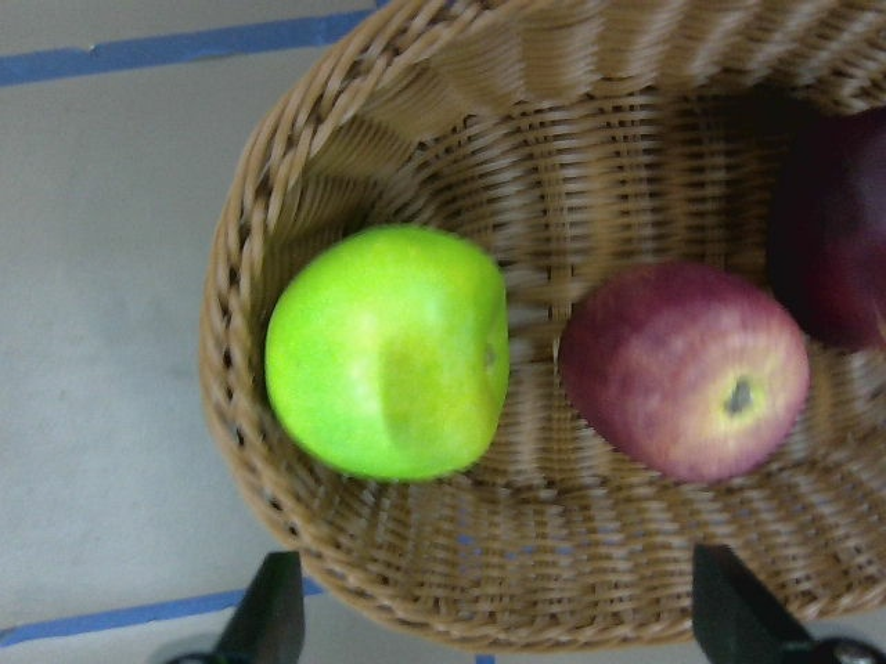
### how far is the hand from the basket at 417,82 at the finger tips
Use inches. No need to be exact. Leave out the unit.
5

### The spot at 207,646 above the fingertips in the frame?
no

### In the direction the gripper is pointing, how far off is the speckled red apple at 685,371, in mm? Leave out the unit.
50

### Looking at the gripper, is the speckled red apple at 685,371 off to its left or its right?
right

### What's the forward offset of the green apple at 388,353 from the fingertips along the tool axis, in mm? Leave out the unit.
33

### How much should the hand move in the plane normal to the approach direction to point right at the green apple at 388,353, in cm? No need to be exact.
left by 3 and up by 5

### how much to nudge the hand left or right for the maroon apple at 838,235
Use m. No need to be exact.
right by 0.12

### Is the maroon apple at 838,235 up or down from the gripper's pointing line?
up

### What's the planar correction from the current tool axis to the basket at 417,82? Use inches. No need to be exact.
left by 1 and up by 5

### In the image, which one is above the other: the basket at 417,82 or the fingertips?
the basket at 417,82

